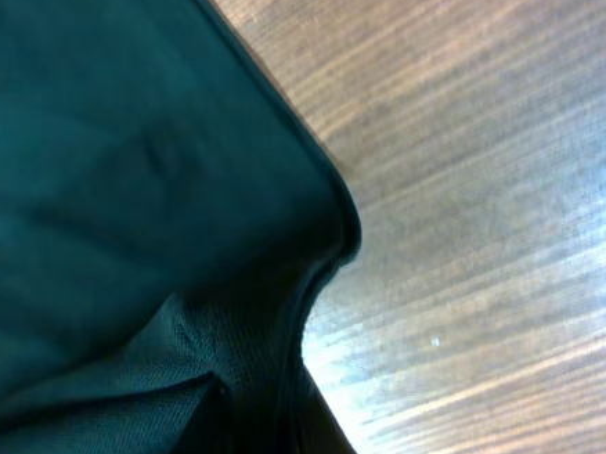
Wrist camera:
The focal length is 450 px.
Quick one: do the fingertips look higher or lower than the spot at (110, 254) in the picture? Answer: Lower.
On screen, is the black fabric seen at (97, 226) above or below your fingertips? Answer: Above.
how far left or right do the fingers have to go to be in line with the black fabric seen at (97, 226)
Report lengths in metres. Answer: 0.075 metres to the left.
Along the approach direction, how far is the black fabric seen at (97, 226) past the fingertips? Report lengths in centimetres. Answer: 10.3 centimetres.
